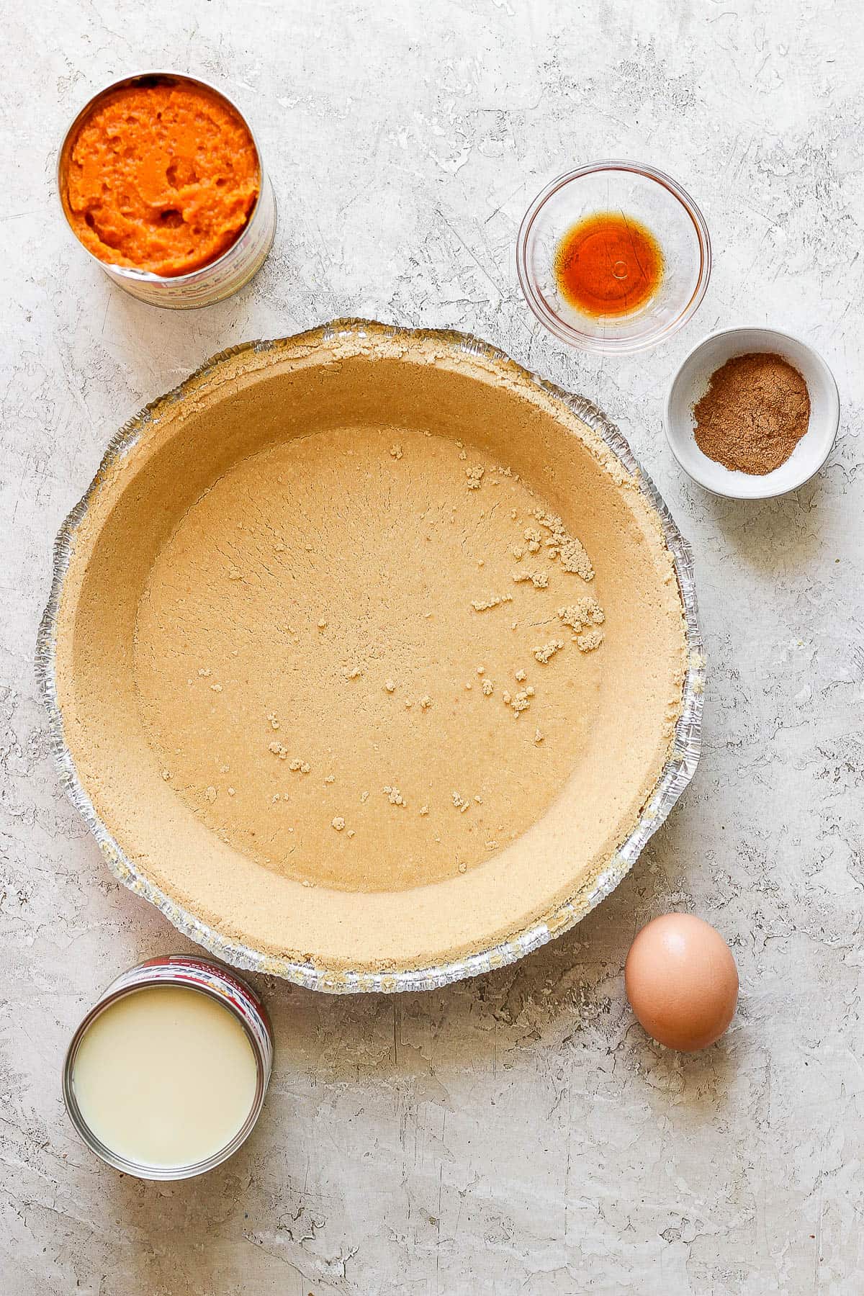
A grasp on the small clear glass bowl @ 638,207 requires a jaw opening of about 7.5 cm.
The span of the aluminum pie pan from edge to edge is 23.6 cm.
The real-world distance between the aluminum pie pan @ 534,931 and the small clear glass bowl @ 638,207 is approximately 27.4 cm.
